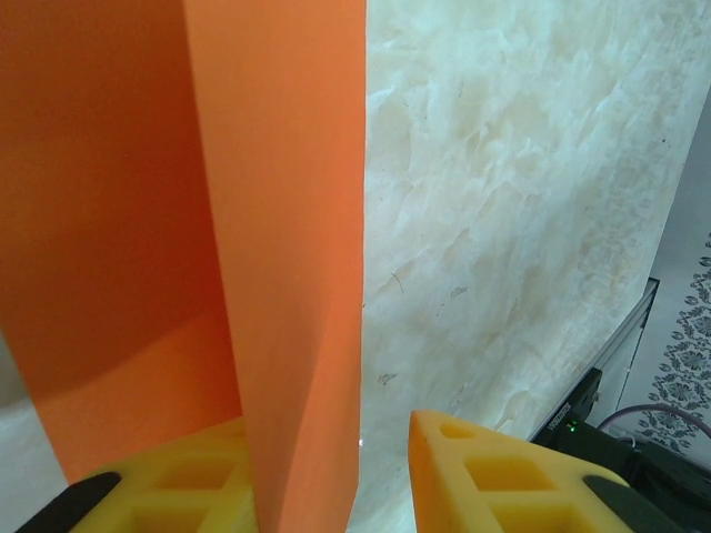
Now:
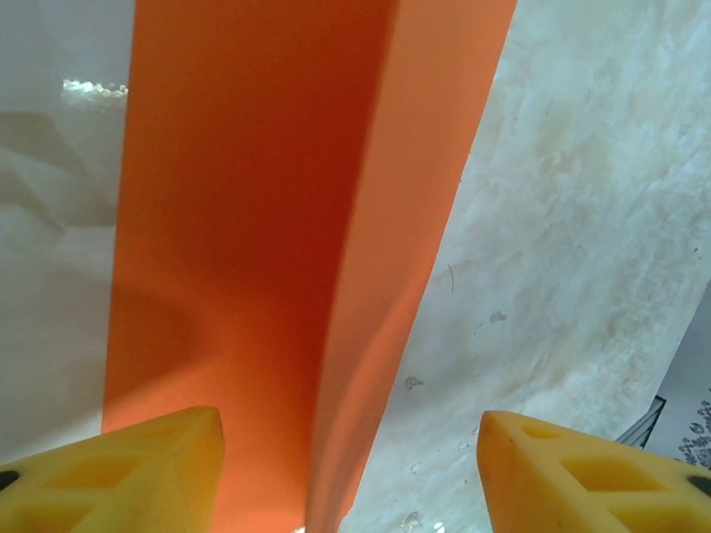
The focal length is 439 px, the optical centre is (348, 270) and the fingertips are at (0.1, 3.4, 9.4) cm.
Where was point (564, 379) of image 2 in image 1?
[545, 308]
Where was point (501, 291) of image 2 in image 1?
[455, 269]
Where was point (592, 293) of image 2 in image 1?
[556, 227]
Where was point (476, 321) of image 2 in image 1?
[436, 304]
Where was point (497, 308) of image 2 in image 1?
[454, 285]
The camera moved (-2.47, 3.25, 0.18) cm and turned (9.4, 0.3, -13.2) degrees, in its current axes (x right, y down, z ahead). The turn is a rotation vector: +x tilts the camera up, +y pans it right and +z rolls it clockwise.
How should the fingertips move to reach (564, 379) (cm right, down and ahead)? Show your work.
In image 1: (545, 308)
Lens distortion: small
Corrected for the turn = (545, 308) rotated by (-9.4, -0.3, 13.2) degrees = (527, 427)
Shift in y = 427 − 379 = 48 px
Pixels from centre = 427 − 270 = 157 px
Depth = (focal length × move down − pixels from centre × move ahead) ÷ shift = (439 × 3.25 − 157 × 0.18) ÷ 48 = (1426.75 − 28.26) ÷ 48 = 1398.49 ÷ 48 = 29.1 cm
Right of the camera ≈ 14.6 cm
Down from the camera ≈ 7.3 cm
Offset = (right, down, depth) − fingertips = (14.6, 7.3, 29.1) − (0.1, 3.4, 9.4) = (14.5, 3.9, 19.7) cm
If I closed now, would that point be between the fingertips? no
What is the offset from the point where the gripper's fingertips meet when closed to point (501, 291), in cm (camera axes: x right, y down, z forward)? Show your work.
In image 1: (455, 269)
Lens distortion: small
Corrected for the turn = (455, 269) rotated by (-9.4, -0.3, 13.2) degrees = (443, 366)
Shift in y = 366 − 291 = 75 px
Pixels from centre = 366 − 270 = 96 px
Depth = (focal length × move down − pixels from centre × move ahead) ÷ shift = (439 × 3.25 − 96 × 0.18) ÷ 75 = (1426.75 − 17.28) ÷ 75 = 1409.47 ÷ 75 = 18.8 cm
Right of the camera = (x − centre x) × depth ÷ focal length = (501 − 348) × 18.8 ÷ 439 = 6.6 cm
Down from the camera = (y − centre y) × depth ÷ focal length = (291 − 270) × 18.8 ÷ 439 = 0.9 cm
Offset = (right, down, depth) − fingertips = (6.6, 0.9, 18.8) − (0.1, 3.4, 9.4) = (6.5, -2.5, 9.4) cm
If I closed now, would that point be between the fingertips? no
